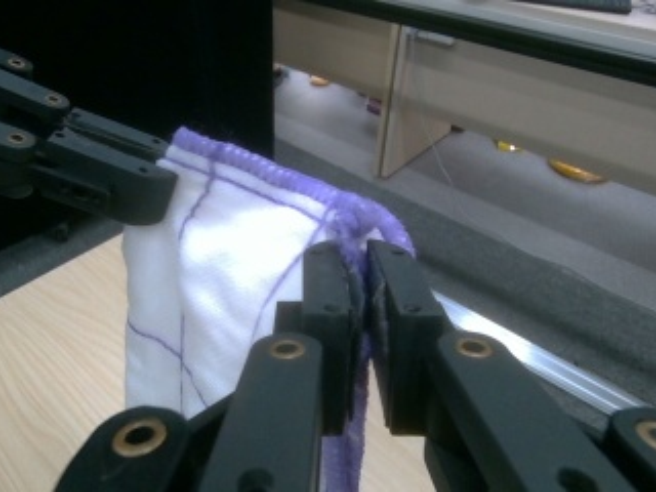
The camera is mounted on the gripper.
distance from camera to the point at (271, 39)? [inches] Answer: 49.2 in.
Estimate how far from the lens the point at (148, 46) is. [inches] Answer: 49.6 in.
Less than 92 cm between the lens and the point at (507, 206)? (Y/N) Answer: N.
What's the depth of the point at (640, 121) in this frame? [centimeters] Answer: 122.3 cm.
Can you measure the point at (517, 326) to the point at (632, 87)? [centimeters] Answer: 71.1 cm.
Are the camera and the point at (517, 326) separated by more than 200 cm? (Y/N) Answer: N.
